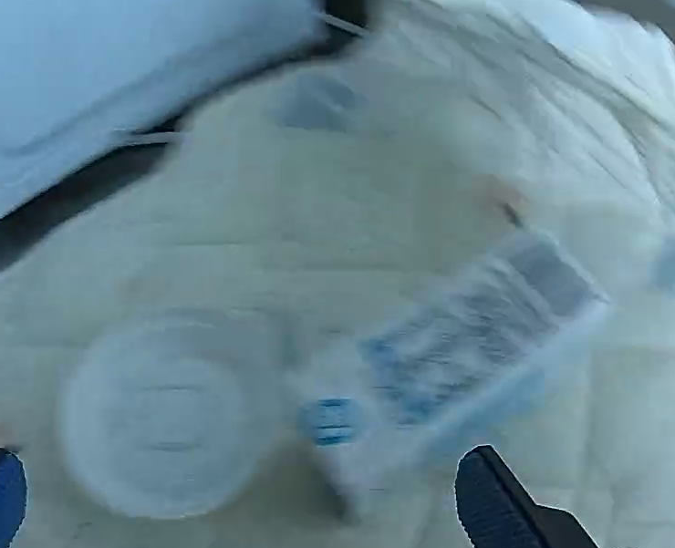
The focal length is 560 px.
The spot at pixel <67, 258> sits 29.3cm from the camera.
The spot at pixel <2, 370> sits 25.3cm from the camera.
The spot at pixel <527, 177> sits 29.0cm from the camera.
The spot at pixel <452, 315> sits 17.8cm from the camera.
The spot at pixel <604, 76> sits 19.6cm from the camera.
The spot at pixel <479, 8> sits 22.1cm from the camera.
